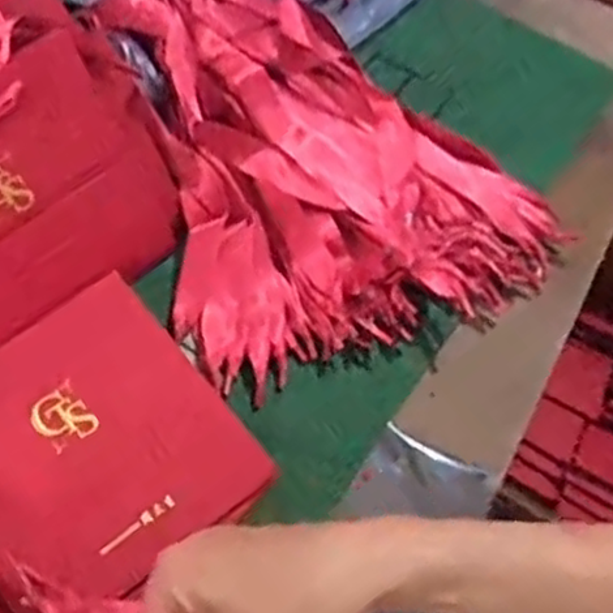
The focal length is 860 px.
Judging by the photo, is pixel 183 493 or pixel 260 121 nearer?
pixel 183 493

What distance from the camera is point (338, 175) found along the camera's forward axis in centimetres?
49.8

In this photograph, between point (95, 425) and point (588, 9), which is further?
point (588, 9)

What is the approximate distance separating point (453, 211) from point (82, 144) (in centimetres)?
20.7

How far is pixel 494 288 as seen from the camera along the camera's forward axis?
0.489m

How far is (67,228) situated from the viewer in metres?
0.445

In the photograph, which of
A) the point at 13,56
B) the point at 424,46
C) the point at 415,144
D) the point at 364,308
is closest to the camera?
the point at 13,56

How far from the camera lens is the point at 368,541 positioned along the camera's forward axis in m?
0.341

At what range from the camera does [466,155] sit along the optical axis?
1.708 ft

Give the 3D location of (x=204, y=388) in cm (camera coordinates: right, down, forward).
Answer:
(-5.3, 4.2, 44.1)

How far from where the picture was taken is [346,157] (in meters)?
0.501

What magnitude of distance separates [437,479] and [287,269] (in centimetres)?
13.9

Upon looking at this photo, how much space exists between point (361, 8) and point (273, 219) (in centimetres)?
18.8

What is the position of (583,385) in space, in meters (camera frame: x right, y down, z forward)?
(0.237, 0.068, 0.764)

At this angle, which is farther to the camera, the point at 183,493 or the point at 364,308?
the point at 364,308

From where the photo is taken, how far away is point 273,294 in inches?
18.75

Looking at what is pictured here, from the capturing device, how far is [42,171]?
1.414 ft

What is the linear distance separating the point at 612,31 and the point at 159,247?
337mm

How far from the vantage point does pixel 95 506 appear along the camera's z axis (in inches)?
16.17

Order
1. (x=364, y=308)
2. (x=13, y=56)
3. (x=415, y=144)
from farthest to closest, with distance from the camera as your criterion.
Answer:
(x=415, y=144) > (x=364, y=308) > (x=13, y=56)

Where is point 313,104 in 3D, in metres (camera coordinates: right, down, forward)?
(0.004, -0.119, 0.512)

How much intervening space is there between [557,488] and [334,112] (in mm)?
385
